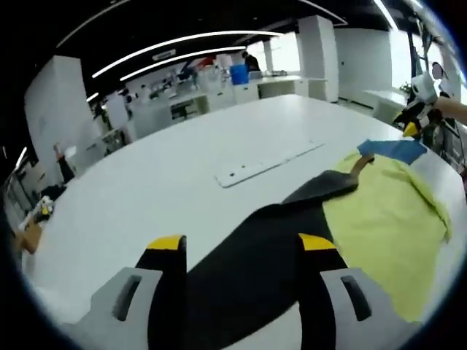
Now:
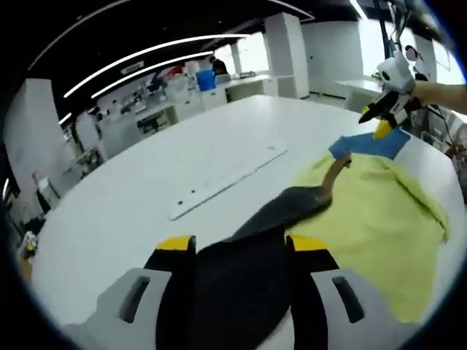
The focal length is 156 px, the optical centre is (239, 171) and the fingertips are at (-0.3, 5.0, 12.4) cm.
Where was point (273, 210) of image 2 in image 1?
[315, 184]
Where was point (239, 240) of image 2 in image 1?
[288, 204]
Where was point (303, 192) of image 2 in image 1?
[337, 174]
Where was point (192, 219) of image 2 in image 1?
[243, 188]
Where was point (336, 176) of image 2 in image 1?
[361, 168]
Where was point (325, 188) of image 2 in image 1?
[353, 176]
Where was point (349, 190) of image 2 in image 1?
[370, 181]
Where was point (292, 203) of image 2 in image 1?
[331, 180]
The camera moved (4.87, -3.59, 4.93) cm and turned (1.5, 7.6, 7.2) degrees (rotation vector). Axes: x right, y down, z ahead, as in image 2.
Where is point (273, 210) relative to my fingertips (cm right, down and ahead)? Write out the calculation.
Match in image 1: (315, 184)
Lens distortion: small
Without the rotation = (315, 184) rotated by (-1.5, -7.6, -7.2) degrees = (292, 179)
Parallax in y = 179 - 210 = -31 px
Pixels from centre = 179 - 171 = 8 px
Depth = (focal length · move down - pixels from centre · move ahead) / parallax = (156 · (-3.59) - 8 · 4.93) / (-31) = (-560.04 - 39.44) / (-31) = -599.48 / (-31) = 19.3 cm
Right of the camera ≈ 4.3 cm
Down from the camera ≈ 5.1 cm
Offset = (right, down, depth) - fingertips = (4.3, 5.1, 19.3) - (-0.3, 5.0, 12.4) = (4.6, 0.1, 6.9) cm
Between the fingers? no
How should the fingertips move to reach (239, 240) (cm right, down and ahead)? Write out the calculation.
Match in image 1: (288, 204)
Lens distortion: too large to triangulate
Depth by eye ≈ 17.1 cm
Right of the camera ≈ 0.0 cm
Down from the camera ≈ 8.1 cm
Offset = (right, down, depth) - fingertips = (0.0, 8.1, 17.1) - (-0.3, 5.0, 12.4) = (0.3, 3.1, 4.7) cm
Between the fingers? no
